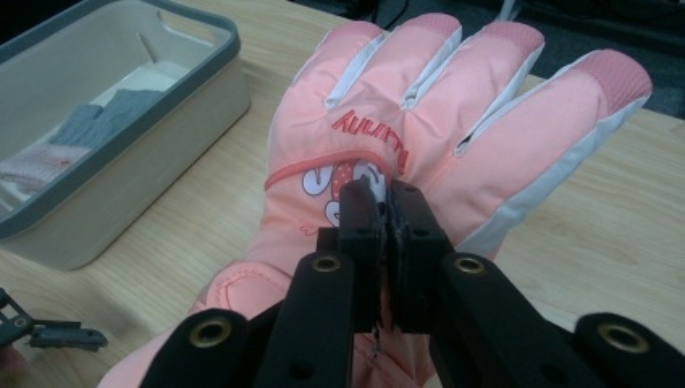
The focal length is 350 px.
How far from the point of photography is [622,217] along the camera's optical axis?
0.991ft

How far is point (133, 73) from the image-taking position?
434mm

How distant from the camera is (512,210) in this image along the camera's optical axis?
10.8 cm

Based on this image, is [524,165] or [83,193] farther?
[83,193]

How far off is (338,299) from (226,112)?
33.7 cm

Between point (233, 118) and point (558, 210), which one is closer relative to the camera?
point (558, 210)

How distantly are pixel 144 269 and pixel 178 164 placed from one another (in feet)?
0.33

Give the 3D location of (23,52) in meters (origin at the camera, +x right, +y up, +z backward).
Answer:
(-0.311, 0.138, -0.341)

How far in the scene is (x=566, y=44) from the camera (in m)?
1.38

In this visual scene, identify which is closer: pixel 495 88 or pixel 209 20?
pixel 495 88

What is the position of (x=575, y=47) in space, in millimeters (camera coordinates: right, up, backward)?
(918, 572, -1367)

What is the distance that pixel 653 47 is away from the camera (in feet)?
4.42

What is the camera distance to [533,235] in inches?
11.62

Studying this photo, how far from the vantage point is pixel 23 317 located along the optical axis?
211mm

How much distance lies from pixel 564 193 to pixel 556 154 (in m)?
0.26

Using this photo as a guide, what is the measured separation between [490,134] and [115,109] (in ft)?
1.29

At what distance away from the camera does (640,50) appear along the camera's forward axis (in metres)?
1.34
